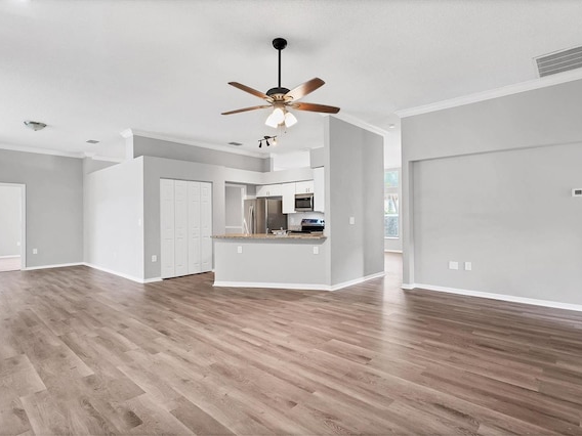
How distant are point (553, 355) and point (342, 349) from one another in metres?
1.83

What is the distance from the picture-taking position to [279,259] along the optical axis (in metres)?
5.71

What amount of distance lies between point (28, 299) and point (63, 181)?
15.2 feet

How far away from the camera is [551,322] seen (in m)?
3.67

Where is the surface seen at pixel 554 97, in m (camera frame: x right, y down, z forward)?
(3.36, -1.53, 4.14)

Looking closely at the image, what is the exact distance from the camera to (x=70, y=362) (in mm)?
2895

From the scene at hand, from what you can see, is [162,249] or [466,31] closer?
[466,31]

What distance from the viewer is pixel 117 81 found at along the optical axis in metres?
4.26

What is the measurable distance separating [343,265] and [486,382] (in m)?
3.39

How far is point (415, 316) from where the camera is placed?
4.01 metres

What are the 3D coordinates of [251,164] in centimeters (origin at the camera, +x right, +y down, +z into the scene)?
(-106, -145, 900)

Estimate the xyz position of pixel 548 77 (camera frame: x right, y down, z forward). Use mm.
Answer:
(3210, -1753, 4044)

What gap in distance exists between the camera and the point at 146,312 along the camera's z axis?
438cm

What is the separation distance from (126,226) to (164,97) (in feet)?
10.9

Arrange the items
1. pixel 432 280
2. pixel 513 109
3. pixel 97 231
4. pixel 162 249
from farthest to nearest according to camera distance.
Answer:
pixel 97 231
pixel 162 249
pixel 432 280
pixel 513 109

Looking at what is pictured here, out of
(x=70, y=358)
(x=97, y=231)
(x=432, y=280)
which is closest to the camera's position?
(x=70, y=358)

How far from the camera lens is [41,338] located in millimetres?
3515

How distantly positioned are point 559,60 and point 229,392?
4770mm

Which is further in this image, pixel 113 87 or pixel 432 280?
pixel 432 280

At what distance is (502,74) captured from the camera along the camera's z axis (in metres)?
4.01

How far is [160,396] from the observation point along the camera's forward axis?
231cm

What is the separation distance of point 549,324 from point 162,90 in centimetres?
558

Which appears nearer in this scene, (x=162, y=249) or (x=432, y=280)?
(x=432, y=280)
